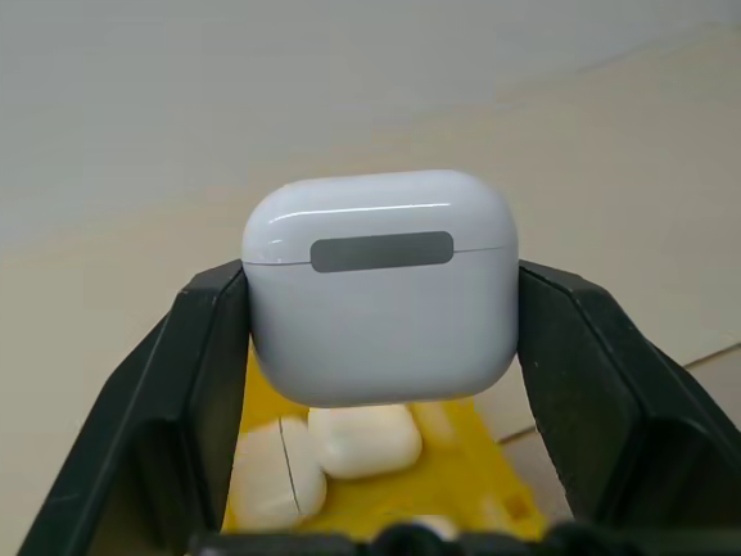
Is the white case @ column 380, row 284's width under 3 centimetres? Answer: No
distance from camera to the white case @ column 380, row 284? Answer in cm. Answer: Around 8.8 centimetres.
